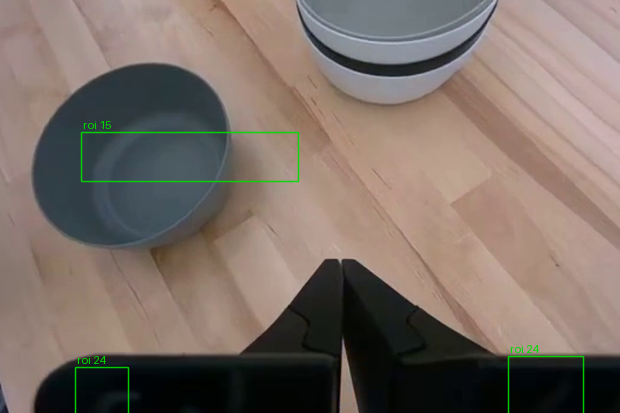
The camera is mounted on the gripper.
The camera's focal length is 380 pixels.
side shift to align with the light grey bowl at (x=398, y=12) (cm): right 7.4
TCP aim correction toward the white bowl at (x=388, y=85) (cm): right 5.2 and up 4.0
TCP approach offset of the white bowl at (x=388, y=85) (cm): 22.5
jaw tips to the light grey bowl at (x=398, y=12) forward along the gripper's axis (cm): 31.6
